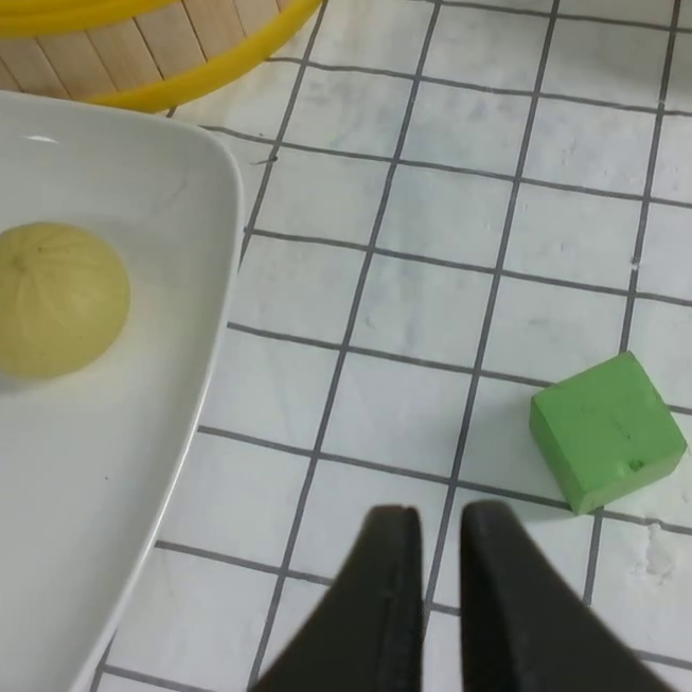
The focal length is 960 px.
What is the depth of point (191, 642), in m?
0.30
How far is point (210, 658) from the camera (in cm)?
30.2
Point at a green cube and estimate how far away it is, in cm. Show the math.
Pixel: (603, 425)
Endpoints: (547, 461), (664, 403)
Span in pixels = √((664 - 547)² + (461 - 403)²) = 131 px
Physical span ≈ 4.0 cm
Depth = focal length · physical span / span in pixels = 960 · 4.0 / 131 = 29.3 cm
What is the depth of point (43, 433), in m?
0.33
